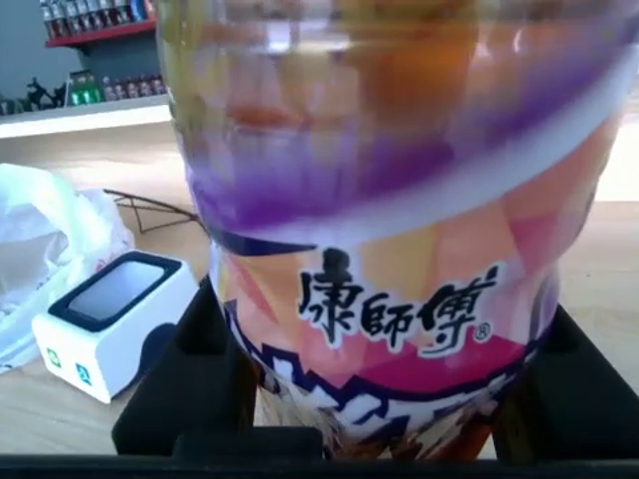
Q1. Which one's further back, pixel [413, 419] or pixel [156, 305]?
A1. Pixel [156, 305].

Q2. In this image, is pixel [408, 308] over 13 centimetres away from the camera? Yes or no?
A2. No.

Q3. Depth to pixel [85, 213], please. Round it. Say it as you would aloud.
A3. Fifty-two centimetres.

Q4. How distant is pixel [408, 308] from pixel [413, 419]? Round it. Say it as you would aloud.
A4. Two centimetres.

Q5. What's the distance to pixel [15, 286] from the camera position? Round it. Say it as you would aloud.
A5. Fifty-five centimetres.

